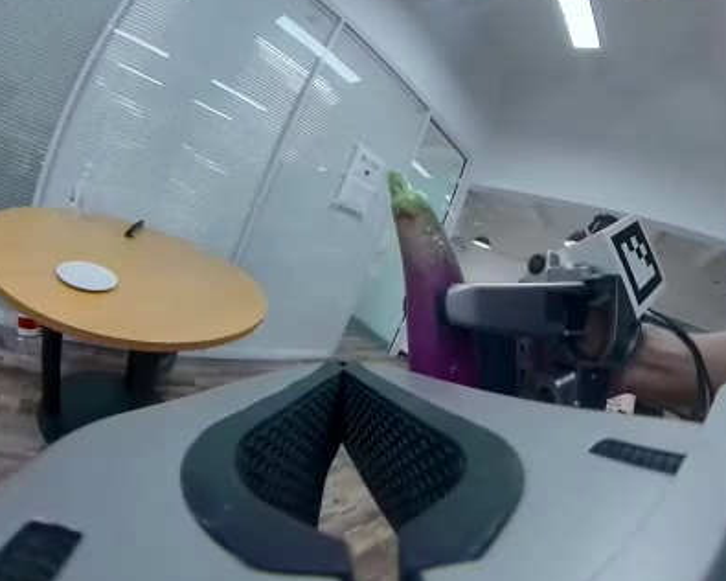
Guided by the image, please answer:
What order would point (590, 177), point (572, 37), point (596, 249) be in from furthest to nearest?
point (590, 177) > point (572, 37) > point (596, 249)

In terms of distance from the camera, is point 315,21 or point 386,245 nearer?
point 315,21

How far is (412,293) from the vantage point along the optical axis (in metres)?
0.170

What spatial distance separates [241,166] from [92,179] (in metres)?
0.773

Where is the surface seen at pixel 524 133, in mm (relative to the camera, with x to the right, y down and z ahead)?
(1800, -1602, 2465)

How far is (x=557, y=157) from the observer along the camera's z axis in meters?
2.245

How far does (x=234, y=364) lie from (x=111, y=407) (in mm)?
881

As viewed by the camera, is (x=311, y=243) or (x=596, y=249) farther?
(x=311, y=243)

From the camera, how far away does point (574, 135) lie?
2.133 meters

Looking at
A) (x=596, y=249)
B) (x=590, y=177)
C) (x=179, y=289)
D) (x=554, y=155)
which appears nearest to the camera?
(x=596, y=249)

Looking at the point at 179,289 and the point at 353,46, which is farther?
the point at 353,46

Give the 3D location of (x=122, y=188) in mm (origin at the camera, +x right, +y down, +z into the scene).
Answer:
(-1162, -432, 997)

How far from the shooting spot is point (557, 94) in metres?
2.208

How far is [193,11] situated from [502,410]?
5.811 feet

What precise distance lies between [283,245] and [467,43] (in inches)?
104.73

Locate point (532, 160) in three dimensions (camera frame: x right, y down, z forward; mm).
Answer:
(1765, -1235, 2405)

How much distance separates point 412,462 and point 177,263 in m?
1.103

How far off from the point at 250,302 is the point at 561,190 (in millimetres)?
2778

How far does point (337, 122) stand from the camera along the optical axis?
1.581m

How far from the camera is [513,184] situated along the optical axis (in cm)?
251.1

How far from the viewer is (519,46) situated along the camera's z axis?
1982 millimetres

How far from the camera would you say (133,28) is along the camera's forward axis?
660 millimetres

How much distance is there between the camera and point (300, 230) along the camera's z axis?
69.55 inches
